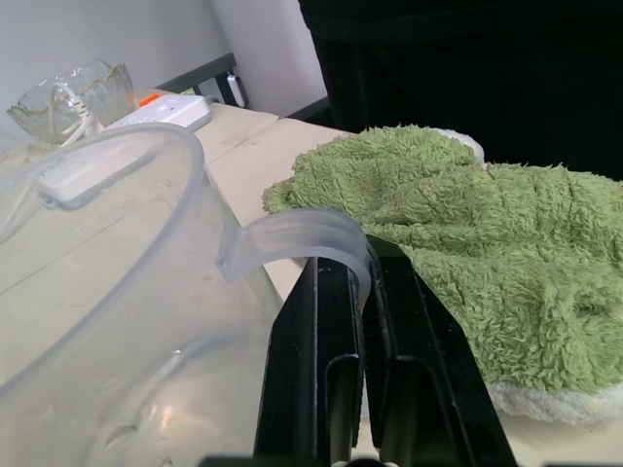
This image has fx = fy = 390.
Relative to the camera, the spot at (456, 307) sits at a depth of 13.0 cm.
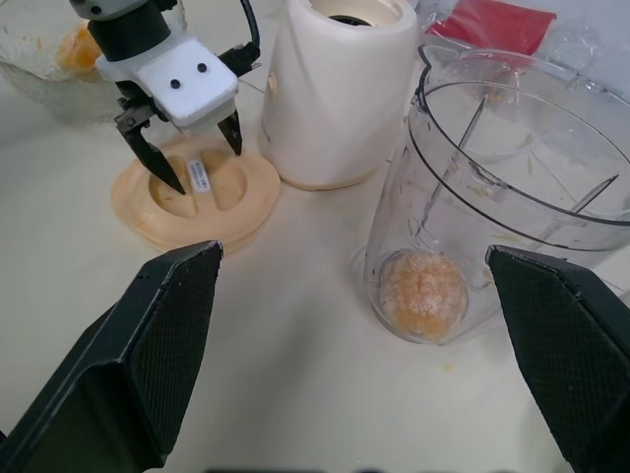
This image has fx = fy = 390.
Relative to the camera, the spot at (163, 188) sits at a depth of 32.7 cm.
